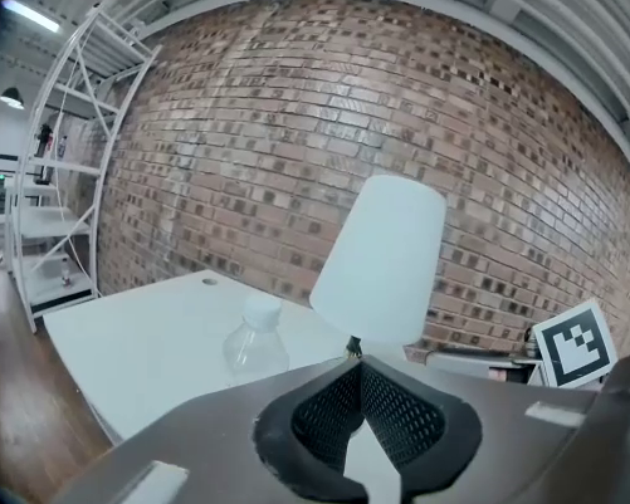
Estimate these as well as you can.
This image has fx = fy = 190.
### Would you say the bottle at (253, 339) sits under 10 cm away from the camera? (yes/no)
no

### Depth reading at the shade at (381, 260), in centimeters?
~17.8 cm

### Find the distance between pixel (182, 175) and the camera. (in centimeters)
~79.2 cm

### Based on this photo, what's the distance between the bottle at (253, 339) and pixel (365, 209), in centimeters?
~17.0 cm

